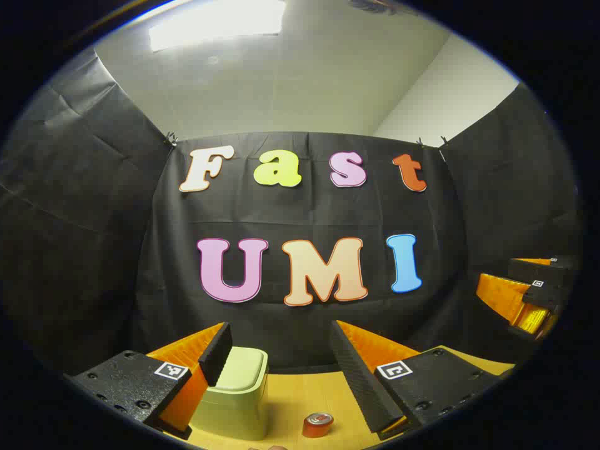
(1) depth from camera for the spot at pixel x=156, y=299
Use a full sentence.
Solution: In this image, the depth of the spot at pixel x=156, y=299 is roughly 64.8 cm.
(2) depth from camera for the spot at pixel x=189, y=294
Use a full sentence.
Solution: In this image, the depth of the spot at pixel x=189, y=294 is roughly 67.5 cm.
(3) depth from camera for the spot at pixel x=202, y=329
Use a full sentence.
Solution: In this image, the depth of the spot at pixel x=202, y=329 is roughly 63.7 cm.
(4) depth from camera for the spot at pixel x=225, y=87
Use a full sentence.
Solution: In this image, the depth of the spot at pixel x=225, y=87 is roughly 139.5 cm.
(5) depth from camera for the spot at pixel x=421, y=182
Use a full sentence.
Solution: In this image, the depth of the spot at pixel x=421, y=182 is roughly 85.2 cm.
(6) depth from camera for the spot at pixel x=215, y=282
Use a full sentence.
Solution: In this image, the depth of the spot at pixel x=215, y=282 is roughly 69.6 cm.
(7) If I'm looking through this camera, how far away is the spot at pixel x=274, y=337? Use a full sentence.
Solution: The picture puts the spot at pixel x=274, y=337 at a depth of 64.9 cm.
